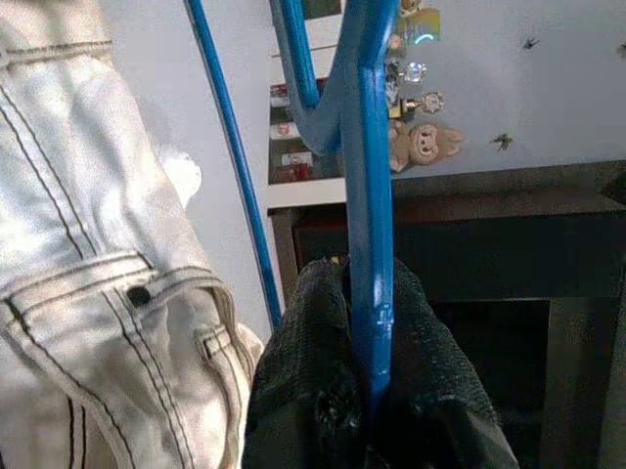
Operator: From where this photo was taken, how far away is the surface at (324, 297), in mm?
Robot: 71 mm
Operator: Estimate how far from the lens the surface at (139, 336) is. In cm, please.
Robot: 14.5 cm
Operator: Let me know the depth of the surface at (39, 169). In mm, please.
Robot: 141 mm
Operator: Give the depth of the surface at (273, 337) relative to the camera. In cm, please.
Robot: 6.9 cm
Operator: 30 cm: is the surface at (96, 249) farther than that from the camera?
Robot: Nope
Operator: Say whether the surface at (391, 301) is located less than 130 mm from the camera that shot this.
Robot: Yep
